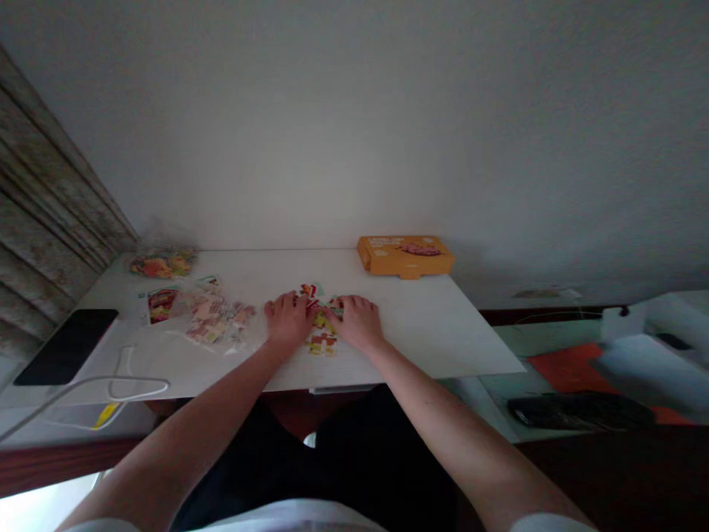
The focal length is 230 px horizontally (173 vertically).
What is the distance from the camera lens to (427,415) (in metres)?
0.333

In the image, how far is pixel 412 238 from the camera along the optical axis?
2.413 ft

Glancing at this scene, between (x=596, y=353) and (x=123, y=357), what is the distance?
3.383 feet

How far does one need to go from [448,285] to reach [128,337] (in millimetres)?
725

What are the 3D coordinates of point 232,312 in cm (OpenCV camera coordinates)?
(-25.5, 13.0, 44.3)

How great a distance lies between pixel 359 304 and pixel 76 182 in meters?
0.640

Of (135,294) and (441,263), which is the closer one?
(135,294)

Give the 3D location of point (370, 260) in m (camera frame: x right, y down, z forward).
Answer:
(0.037, -0.019, 0.615)

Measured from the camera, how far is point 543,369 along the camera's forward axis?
78.3 cm

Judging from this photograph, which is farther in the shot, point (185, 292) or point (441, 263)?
point (441, 263)

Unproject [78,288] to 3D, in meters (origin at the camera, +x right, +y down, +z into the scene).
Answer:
(-0.610, 0.067, 0.396)

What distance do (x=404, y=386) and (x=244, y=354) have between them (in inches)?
10.28

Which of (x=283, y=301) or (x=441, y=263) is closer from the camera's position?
(x=283, y=301)

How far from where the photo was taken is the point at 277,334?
39.4 centimetres

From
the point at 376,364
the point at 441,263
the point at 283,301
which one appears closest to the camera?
the point at 376,364

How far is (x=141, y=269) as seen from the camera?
47.4 centimetres

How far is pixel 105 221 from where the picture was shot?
42.4 cm

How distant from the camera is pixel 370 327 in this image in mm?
455

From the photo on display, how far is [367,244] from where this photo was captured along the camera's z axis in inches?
25.27

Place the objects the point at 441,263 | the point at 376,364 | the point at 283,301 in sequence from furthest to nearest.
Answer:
the point at 441,263, the point at 283,301, the point at 376,364

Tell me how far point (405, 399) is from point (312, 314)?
0.239m

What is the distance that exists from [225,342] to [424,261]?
530mm

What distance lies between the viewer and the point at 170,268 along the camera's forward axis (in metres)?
0.483
